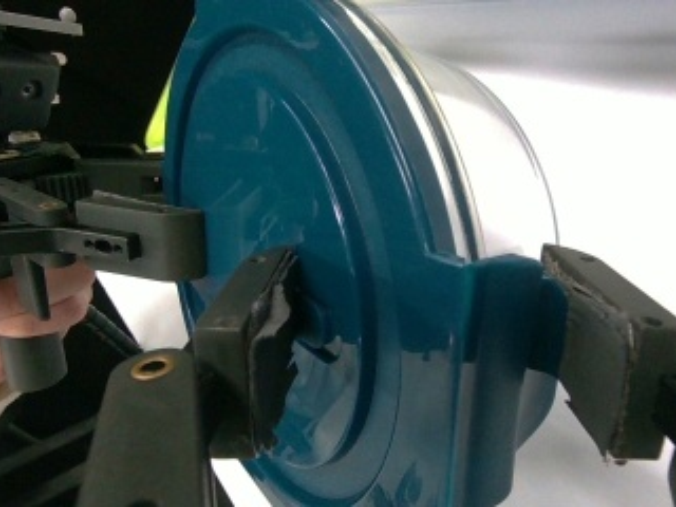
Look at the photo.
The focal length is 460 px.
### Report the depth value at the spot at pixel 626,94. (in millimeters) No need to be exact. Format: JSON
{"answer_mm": 178}

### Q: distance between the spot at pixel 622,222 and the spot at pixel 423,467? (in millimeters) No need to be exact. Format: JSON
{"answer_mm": 134}

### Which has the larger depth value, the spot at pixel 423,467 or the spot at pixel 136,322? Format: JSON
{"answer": "spot at pixel 136,322"}

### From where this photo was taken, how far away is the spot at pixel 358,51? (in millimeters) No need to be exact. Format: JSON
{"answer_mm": 77}

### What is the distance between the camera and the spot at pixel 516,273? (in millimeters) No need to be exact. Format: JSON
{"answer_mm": 67}

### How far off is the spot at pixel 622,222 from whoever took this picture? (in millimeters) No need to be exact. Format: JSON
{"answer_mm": 163}

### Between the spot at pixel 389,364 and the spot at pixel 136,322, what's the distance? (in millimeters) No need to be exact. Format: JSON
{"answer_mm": 346}

